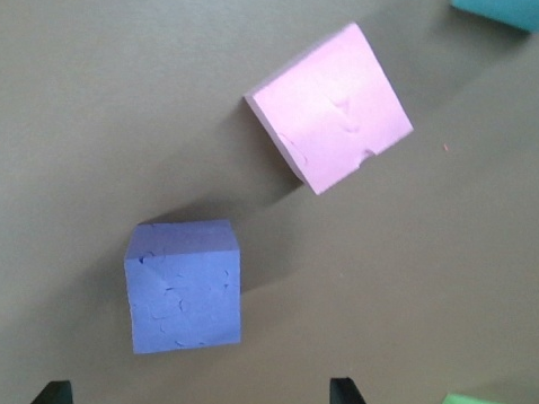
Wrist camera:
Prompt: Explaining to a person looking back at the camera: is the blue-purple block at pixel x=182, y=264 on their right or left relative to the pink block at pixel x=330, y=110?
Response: Right.

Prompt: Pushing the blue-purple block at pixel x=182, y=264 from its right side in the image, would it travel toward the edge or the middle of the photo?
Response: The edge.

